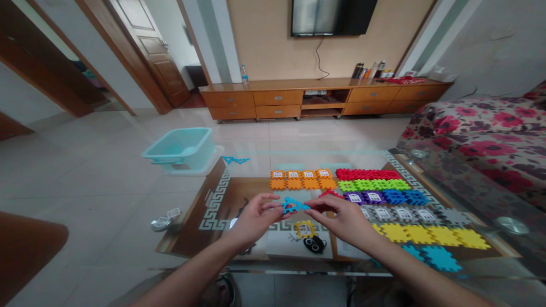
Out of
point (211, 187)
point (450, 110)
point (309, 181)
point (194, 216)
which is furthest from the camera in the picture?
point (450, 110)

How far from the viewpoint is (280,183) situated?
0.51m

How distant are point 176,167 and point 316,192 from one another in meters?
0.51

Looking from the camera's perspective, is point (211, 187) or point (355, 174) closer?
point (355, 174)

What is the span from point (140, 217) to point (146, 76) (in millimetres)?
2051

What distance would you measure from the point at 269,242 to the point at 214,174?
0.45 m

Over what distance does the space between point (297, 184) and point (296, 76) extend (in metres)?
1.84

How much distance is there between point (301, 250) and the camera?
491 millimetres

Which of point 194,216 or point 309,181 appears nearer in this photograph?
point 309,181

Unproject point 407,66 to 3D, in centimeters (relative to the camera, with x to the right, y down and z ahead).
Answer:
(144.0, -122.3, 167.8)

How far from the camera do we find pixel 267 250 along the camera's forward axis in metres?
0.52

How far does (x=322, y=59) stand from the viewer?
5.606 feet

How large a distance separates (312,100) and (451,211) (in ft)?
5.89

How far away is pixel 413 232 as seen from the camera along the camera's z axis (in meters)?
0.35

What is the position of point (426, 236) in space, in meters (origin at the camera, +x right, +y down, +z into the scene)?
(0.371, 0.266, 0.340)

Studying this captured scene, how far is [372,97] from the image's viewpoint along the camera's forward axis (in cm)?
161.8

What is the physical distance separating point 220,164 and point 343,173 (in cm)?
55.5

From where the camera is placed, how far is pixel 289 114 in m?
1.82

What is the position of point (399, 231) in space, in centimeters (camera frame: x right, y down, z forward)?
(31.7, 25.7, 35.5)

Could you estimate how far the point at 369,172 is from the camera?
1.738 ft

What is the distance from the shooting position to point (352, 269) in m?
0.56

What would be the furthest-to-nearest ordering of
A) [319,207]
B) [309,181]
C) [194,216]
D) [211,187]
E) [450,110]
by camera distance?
[450,110] > [211,187] > [194,216] > [309,181] > [319,207]

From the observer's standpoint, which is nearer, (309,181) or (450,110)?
(309,181)
